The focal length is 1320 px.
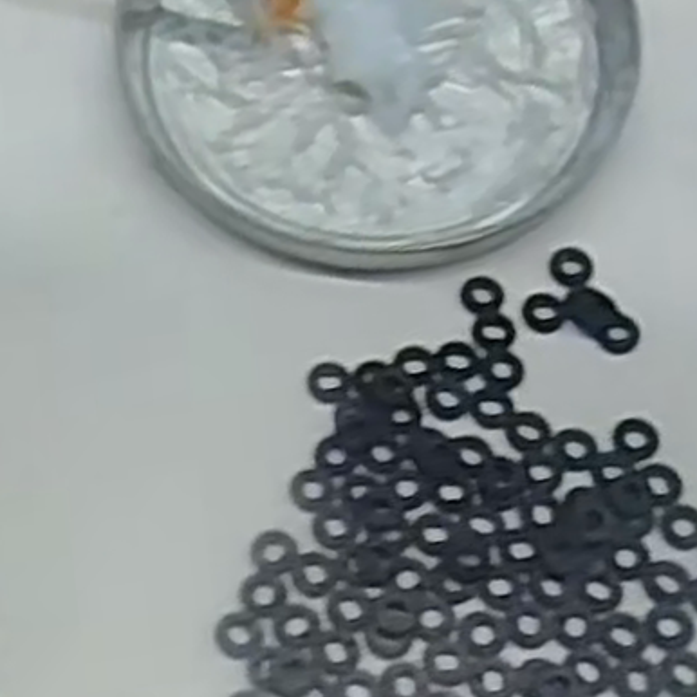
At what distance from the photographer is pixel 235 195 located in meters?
0.336

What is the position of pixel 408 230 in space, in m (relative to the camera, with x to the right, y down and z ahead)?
(0.015, -0.029, 0.336)

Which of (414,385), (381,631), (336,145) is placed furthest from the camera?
(336,145)

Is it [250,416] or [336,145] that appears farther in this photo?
[336,145]

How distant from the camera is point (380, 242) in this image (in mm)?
333

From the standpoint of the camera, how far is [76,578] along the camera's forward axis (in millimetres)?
287

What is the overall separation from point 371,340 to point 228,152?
0.212 ft

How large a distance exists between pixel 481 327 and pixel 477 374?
0.013 m

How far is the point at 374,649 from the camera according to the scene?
284mm

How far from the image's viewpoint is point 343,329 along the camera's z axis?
1.048ft

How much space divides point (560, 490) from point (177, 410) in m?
0.089

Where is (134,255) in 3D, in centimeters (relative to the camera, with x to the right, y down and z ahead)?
(-5.2, -2.3, 32.2)

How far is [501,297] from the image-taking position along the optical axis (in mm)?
327

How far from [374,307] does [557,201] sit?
0.183 feet

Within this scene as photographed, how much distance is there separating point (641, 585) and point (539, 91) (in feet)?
0.441

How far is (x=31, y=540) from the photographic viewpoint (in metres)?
0.290

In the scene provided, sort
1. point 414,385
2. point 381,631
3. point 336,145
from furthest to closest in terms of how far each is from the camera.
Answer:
1. point 336,145
2. point 414,385
3. point 381,631

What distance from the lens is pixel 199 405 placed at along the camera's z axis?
0.308m

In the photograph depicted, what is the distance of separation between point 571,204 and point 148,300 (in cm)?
10.8

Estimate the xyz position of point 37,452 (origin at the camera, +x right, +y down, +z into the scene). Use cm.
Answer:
(-7.2, 2.4, 30.0)

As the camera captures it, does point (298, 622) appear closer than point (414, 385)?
Yes

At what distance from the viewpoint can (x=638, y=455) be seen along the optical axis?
0.310 m
